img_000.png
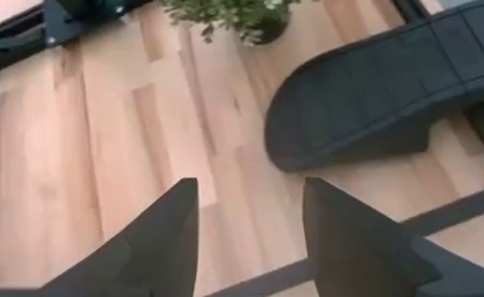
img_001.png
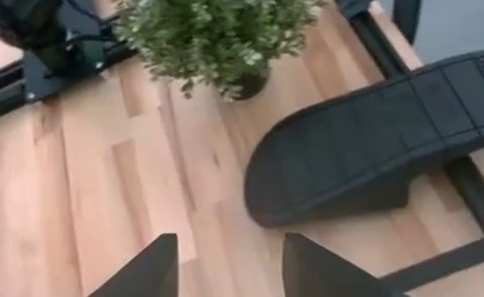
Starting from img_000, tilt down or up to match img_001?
up
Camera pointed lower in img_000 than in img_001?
yes
